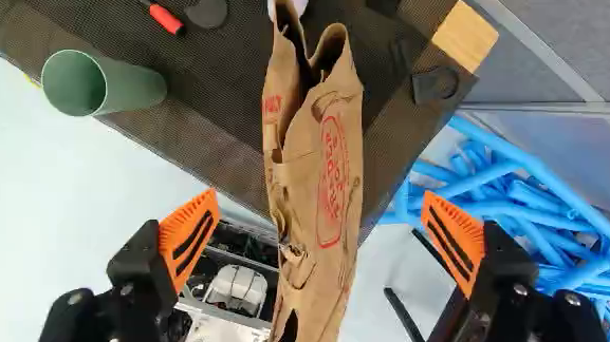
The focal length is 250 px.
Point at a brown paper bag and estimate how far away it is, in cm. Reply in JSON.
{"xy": [307, 154], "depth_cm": 24.2}
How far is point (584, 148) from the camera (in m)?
0.796
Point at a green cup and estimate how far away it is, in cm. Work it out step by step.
Position in the image: (84, 84)
Edges: (104, 56), (104, 113)
Apparent size = 113 − 56 = 57 px
Physical size ≈ 7.8 cm
Depth = focal length × physical size ÷ apparent size = 250 × 7.8 ÷ 57 = 34.2 cm
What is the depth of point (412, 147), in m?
0.546
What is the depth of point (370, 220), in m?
0.566
